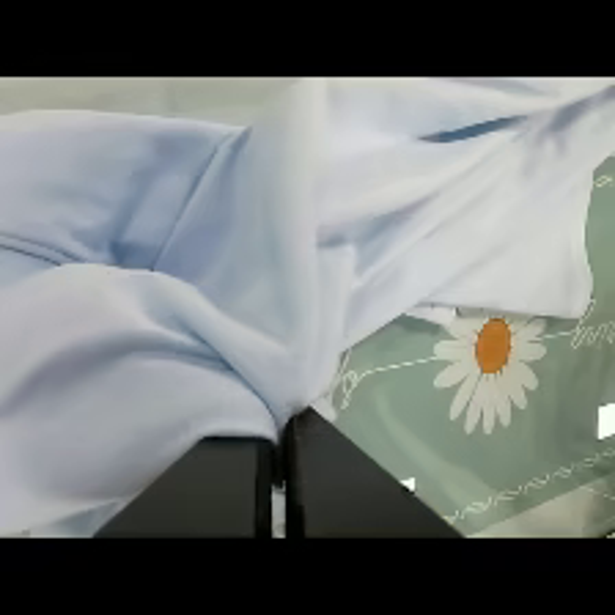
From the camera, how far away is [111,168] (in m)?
0.28

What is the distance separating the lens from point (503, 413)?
1.531 ft

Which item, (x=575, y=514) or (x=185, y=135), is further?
(x=575, y=514)

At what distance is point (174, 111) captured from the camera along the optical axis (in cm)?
30.0

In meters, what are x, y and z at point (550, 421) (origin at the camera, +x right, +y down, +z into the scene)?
(0.201, 0.079, 0.501)

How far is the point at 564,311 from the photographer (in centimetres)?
48.0

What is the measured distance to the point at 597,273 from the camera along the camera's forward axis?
51.4 centimetres

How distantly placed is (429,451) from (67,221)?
0.27m

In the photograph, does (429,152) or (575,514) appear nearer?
(429,152)

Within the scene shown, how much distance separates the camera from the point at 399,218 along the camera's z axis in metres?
0.37

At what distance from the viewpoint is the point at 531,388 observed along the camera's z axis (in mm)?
483

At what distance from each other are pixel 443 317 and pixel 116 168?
0.748 feet

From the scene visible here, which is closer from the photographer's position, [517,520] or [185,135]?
[185,135]

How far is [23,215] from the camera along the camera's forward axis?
0.859 feet

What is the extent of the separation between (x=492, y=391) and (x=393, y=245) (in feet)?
0.50

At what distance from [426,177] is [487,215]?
70 mm

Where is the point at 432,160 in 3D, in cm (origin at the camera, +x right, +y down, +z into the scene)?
(8.1, -8.8, 36.7)

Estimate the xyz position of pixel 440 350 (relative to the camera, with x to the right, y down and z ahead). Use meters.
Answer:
(0.098, 0.020, 0.422)

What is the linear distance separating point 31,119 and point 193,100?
7.7 cm

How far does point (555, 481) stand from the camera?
51.5 cm

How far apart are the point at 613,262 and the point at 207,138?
1.243 ft
